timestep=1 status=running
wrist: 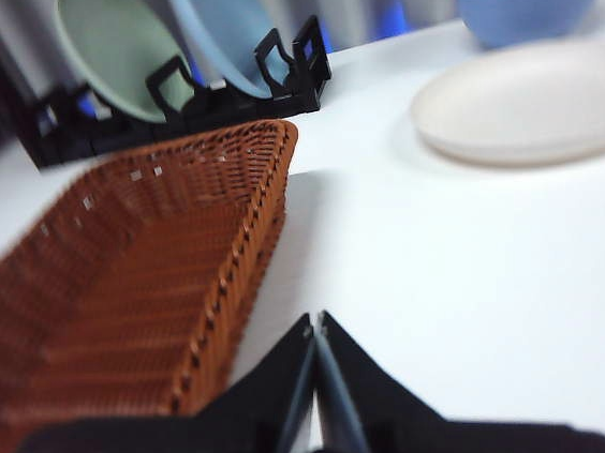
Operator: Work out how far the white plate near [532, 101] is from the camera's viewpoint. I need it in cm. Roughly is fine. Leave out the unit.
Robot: 42
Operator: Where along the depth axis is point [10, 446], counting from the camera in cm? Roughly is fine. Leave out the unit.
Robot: 27
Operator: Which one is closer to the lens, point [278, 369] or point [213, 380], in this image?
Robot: point [278, 369]
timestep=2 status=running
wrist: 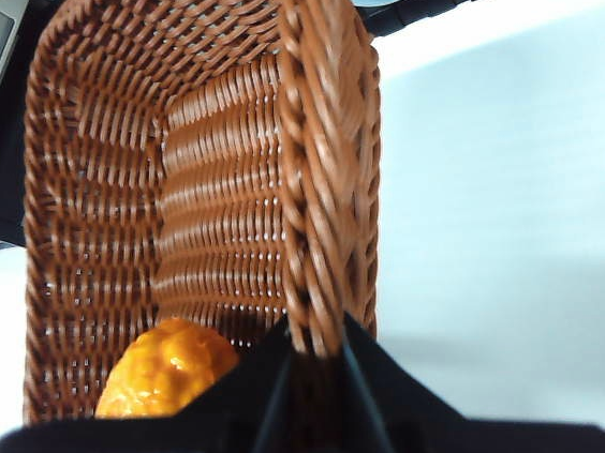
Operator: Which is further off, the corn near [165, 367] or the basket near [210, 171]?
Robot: basket
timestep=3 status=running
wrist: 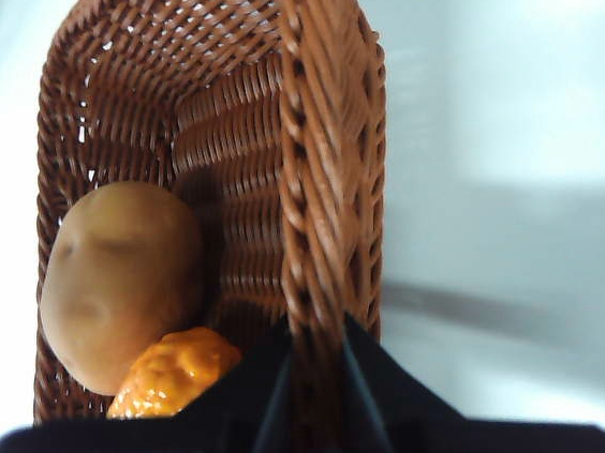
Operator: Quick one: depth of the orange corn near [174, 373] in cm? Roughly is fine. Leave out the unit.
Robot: 17
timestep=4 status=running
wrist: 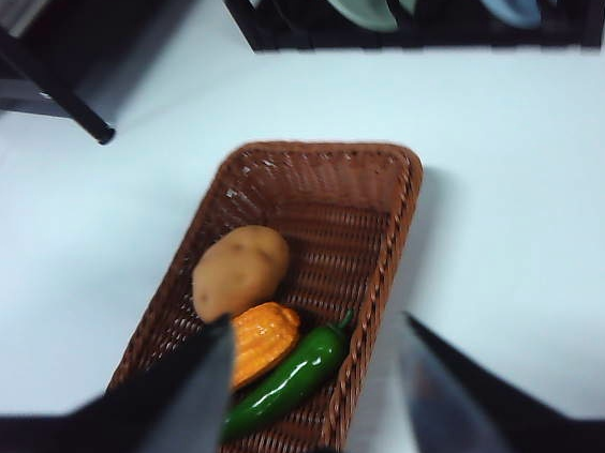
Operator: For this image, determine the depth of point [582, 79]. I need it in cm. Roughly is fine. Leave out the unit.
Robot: 42
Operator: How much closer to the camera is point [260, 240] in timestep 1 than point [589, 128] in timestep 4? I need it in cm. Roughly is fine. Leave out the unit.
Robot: 9
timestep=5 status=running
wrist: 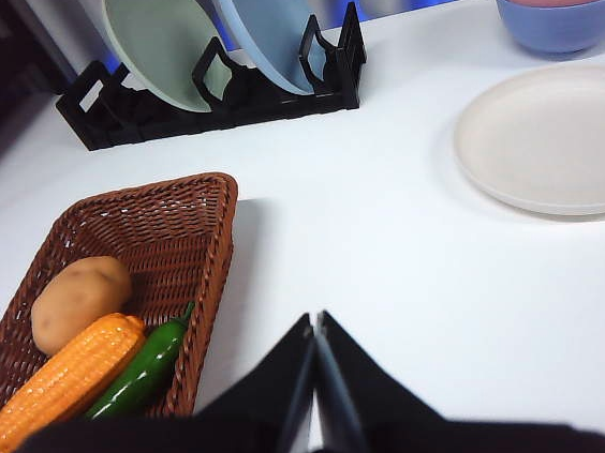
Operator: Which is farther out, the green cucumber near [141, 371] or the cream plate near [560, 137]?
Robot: cream plate
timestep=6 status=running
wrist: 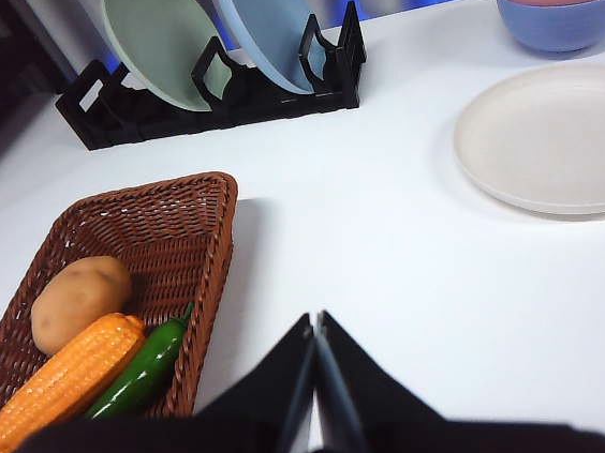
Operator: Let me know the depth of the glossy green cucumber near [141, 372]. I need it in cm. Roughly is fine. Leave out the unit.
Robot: 36
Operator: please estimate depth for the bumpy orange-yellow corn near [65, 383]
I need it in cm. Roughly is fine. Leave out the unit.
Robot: 35
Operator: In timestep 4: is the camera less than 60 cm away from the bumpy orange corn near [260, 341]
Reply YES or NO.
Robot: YES
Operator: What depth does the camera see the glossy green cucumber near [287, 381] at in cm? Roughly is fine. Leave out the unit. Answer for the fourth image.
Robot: 34
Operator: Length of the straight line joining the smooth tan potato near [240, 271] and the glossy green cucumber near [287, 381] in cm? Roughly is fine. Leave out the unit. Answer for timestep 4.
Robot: 9
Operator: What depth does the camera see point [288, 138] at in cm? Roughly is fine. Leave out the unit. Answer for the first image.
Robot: 35
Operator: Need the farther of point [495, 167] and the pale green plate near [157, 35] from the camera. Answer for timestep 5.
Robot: pale green plate near [157, 35]
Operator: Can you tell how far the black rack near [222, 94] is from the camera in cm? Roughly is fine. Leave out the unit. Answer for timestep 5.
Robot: 65
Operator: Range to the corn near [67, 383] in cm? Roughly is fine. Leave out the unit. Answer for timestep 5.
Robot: 35
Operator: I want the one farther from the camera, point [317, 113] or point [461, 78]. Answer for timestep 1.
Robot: point [317, 113]
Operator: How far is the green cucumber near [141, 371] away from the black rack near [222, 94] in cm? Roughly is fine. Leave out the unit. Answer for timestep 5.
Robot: 41
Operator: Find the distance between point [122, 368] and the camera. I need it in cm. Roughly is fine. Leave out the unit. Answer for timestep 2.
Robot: 18
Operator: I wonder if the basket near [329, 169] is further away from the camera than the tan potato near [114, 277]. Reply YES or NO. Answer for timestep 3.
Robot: NO
